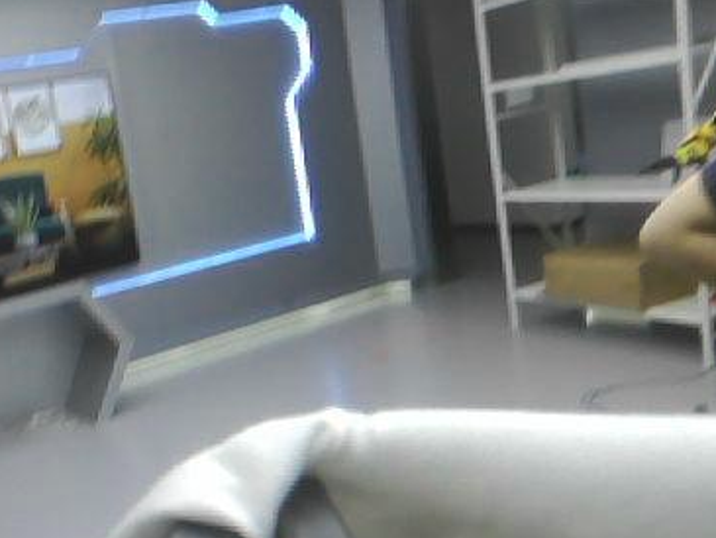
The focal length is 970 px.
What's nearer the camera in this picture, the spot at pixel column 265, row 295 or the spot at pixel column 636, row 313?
spot at pixel column 636, row 313
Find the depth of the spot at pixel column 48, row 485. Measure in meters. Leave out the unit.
4.14
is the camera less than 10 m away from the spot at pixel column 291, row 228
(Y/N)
Y.
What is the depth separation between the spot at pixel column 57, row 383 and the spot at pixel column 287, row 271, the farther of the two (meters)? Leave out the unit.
0.84
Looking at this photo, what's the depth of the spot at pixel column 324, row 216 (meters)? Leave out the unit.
6.32
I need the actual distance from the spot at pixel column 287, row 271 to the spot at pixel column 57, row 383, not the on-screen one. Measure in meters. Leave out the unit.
1.62
